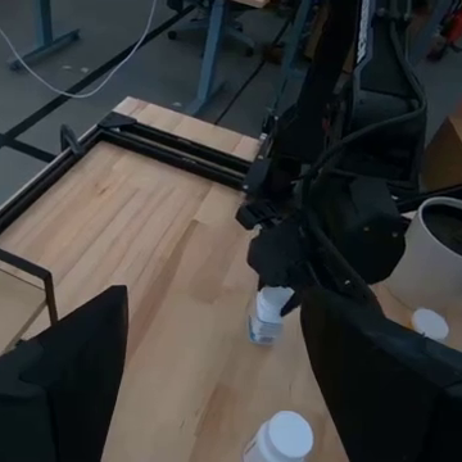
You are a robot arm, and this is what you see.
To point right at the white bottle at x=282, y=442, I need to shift 8.5 cm right and 26.3 cm down.
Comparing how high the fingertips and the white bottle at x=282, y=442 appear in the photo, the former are higher.
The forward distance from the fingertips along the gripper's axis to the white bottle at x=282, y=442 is 20.5 cm.
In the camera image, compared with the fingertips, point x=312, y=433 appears lower.
